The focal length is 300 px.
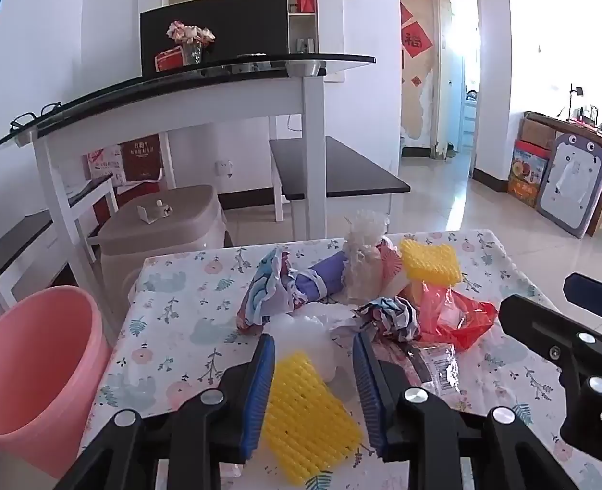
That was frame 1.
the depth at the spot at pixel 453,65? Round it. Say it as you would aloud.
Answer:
Two hundred sixty centimetres.
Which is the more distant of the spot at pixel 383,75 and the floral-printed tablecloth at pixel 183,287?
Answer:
The spot at pixel 383,75.
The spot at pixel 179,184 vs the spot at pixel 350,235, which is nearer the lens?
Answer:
The spot at pixel 350,235.
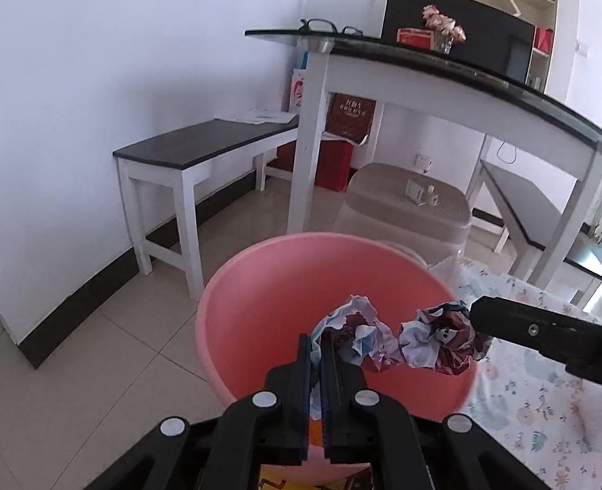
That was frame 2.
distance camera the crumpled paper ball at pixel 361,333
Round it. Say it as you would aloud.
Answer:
Thirteen centimetres.
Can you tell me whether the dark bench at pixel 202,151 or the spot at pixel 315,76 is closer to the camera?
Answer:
The spot at pixel 315,76.
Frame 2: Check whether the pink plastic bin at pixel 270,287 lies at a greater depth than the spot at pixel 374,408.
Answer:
Yes.
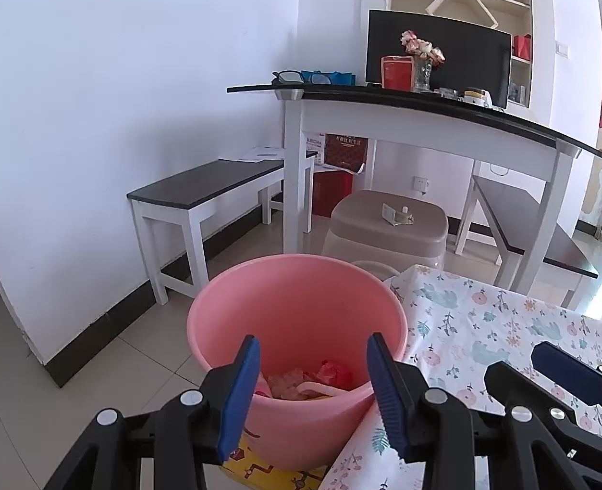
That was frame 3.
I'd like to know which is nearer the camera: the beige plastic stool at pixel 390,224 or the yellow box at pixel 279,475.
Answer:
The yellow box.
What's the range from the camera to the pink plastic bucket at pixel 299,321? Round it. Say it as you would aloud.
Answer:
Thirty-nine centimetres.
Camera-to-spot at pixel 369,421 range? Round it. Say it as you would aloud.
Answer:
Twenty-one centimetres.
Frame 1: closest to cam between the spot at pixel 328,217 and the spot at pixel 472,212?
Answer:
The spot at pixel 328,217.
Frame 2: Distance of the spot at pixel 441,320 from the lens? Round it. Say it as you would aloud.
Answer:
Fourteen centimetres.
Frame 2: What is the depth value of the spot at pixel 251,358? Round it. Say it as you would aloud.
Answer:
Twenty-eight centimetres.
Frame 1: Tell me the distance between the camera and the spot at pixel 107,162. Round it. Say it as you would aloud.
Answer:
One hundred thirty-nine centimetres.
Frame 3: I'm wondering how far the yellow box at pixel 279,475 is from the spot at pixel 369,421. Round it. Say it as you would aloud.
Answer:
Twenty-two centimetres.
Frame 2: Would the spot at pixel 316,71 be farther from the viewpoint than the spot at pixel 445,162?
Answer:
No.
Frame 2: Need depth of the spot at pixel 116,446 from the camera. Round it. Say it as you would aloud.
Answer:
Forty-seven centimetres.
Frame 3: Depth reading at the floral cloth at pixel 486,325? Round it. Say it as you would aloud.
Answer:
Thirty-two centimetres.
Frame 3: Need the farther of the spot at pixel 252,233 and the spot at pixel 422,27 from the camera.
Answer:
The spot at pixel 252,233.
